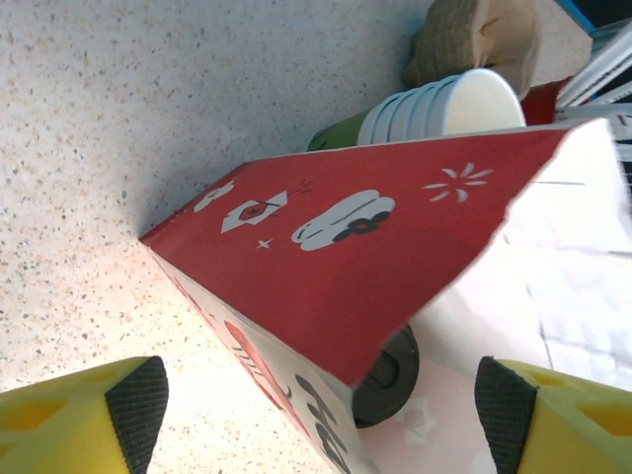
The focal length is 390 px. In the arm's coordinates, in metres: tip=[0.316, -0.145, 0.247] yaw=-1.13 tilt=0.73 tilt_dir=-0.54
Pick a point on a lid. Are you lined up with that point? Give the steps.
Lid: at (385, 390)
Spot straight below the gripper: (301, 365)
Error right in the image ≈ 0.136 m
Error up in the image ≈ -0.089 m
Image right, in the arm's axes = (cos(yaw), sin(yaw)) = (cos(-1.13), sin(-1.13)) = (0.427, -0.904)
Image up, in the arm's axes = (-sin(yaw), cos(yaw)) = (0.904, 0.427)
Move = error right × image right + error up × image up = 0.136 × (0.427, -0.904) + (-0.089) × (0.904, 0.427) = (-0.022, -0.161) m
New position = tip + move = (0.316, -0.145) + (-0.022, -0.161) = (0.294, -0.306) m
Length of the move = √((-0.022)² + (-0.161)²) = 0.162 m
Lined up (within 0.02 m)? 0.162 ≥ 0.02, so no
